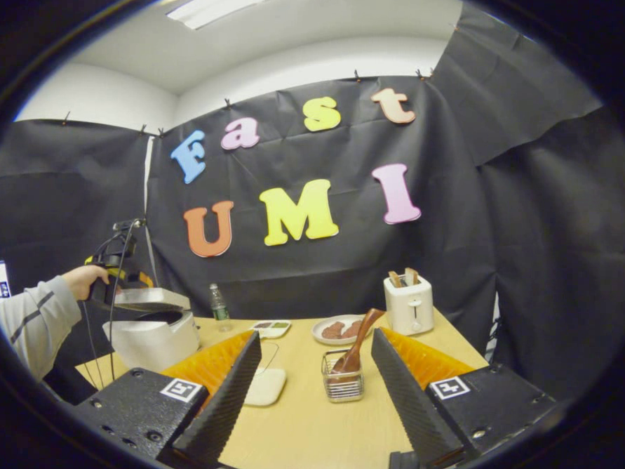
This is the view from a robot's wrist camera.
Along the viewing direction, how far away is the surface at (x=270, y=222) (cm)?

It's about 114.3cm away.

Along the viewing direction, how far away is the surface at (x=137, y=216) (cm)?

It's about 116.2cm away.

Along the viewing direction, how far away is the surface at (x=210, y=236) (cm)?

It's about 118.1cm away.

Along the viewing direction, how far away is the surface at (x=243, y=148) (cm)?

It's about 120.4cm away.

